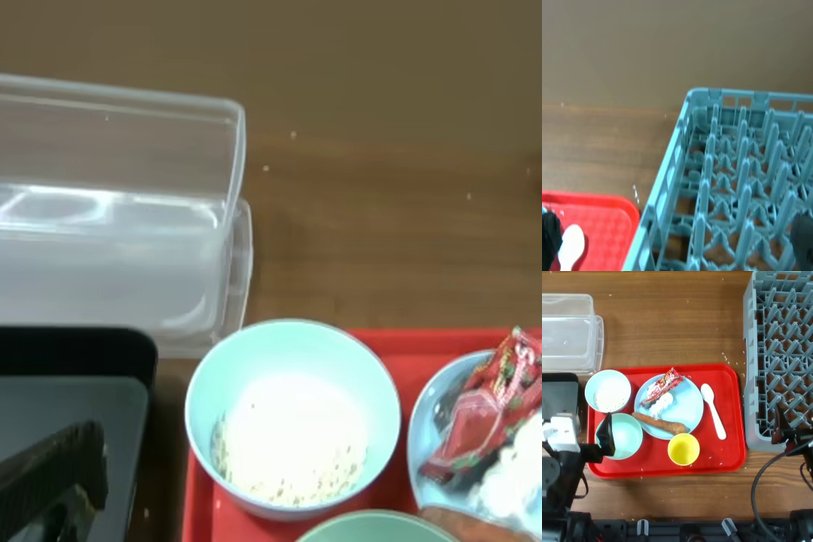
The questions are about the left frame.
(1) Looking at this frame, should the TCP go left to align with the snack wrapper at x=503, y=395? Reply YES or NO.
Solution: NO
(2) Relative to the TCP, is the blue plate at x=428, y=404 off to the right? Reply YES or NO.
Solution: YES
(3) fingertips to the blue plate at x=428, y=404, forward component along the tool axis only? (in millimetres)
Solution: About 183 millimetres
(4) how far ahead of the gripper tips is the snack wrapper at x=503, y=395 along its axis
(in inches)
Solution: About 7 inches
